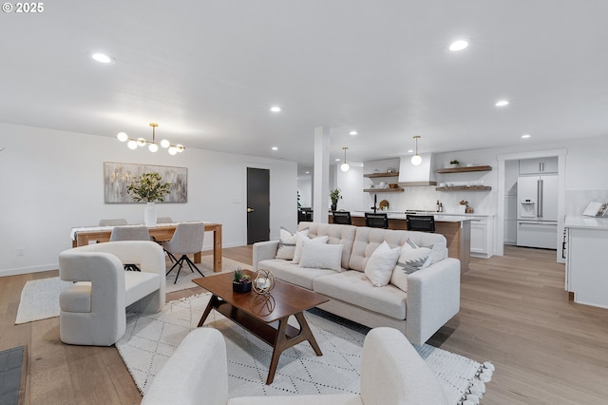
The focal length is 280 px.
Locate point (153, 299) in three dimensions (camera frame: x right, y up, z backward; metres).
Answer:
(-1.59, -1.03, -3.00)

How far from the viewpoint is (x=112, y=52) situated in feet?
7.44

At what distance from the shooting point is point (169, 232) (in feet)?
13.9

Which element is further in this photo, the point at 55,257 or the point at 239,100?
the point at 55,257

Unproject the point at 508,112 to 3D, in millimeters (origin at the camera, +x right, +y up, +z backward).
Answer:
(2726, 1195, -3779)

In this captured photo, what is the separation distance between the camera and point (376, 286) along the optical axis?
8.38 ft

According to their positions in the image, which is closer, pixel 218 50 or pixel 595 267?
pixel 218 50

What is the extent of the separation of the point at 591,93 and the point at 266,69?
138 inches

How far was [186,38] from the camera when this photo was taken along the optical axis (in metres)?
2.06

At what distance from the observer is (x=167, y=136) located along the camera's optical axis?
5.23 metres

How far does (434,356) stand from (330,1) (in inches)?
103

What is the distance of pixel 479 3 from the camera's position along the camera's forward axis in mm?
1678

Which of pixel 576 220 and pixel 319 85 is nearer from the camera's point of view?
pixel 319 85

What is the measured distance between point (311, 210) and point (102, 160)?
660 centimetres

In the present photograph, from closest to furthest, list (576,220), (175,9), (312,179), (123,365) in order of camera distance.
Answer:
(175,9), (123,365), (576,220), (312,179)

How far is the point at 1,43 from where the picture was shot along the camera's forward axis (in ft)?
6.93

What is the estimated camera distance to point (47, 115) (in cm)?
394

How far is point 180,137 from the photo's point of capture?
530 cm

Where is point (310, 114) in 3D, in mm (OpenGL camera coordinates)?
(85, 1207, -3898)

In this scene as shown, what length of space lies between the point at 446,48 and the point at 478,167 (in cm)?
504

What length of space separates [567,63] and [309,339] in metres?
3.14

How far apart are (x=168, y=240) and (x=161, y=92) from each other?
2134mm

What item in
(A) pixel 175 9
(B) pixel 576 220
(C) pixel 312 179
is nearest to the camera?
(A) pixel 175 9
